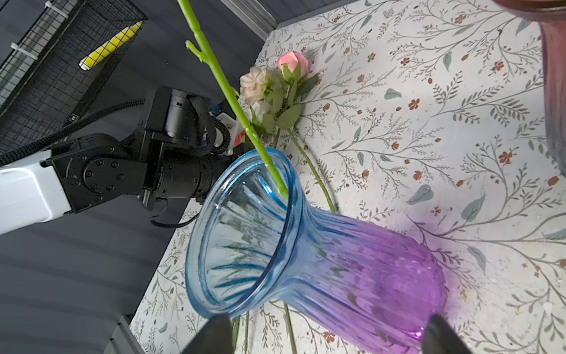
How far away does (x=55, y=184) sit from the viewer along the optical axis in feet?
1.177

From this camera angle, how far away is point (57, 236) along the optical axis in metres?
0.710

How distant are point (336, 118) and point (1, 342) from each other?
0.687m

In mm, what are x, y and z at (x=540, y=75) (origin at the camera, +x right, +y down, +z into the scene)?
(275, -101, 316)

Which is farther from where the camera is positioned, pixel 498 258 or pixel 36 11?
pixel 36 11

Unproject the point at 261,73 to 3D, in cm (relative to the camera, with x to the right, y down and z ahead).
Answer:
(-4.2, -19.9, 67.8)

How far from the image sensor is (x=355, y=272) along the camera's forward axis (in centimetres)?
23.9

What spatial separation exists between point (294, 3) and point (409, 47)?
429mm

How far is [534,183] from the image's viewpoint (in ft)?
0.946

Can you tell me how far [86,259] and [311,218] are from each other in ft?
2.218

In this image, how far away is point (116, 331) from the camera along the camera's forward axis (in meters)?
0.782

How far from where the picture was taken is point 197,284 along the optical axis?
0.223 meters

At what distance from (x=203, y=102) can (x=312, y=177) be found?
0.653ft

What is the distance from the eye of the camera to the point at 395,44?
1.635 feet

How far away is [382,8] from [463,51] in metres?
0.213

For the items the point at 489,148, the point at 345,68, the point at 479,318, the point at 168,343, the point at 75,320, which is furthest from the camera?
the point at 75,320

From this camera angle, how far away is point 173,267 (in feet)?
2.369

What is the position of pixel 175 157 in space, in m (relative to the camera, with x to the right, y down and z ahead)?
(-0.123, -0.024, 0.415)

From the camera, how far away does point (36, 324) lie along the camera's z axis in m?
0.711

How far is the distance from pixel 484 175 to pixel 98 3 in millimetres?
741

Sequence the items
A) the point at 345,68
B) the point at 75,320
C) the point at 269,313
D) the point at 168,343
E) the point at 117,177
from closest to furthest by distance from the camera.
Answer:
1. the point at 117,177
2. the point at 269,313
3. the point at 345,68
4. the point at 168,343
5. the point at 75,320

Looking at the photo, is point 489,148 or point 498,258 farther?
point 489,148

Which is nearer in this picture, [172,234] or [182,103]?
[182,103]
